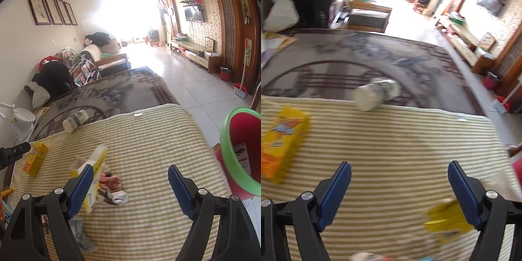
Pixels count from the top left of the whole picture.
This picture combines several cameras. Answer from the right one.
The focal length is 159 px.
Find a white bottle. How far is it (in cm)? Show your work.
Location: (376, 93)
Opposite edges: (370, 81), (382, 104)
Size in pixels = √((382 - 370)² + (104 - 81)²) = 26 px
Physical size ≈ 5.5 cm
Distance = focal length · physical size / size in pixels = 159 · 5.5 / 26 = 33.6 cm
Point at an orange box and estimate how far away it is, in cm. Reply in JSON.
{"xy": [278, 146], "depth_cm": 19.1}
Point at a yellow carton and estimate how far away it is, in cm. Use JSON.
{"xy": [446, 218], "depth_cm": 19.3}
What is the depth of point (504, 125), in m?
1.817
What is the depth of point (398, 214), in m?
0.225
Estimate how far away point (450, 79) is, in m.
0.517
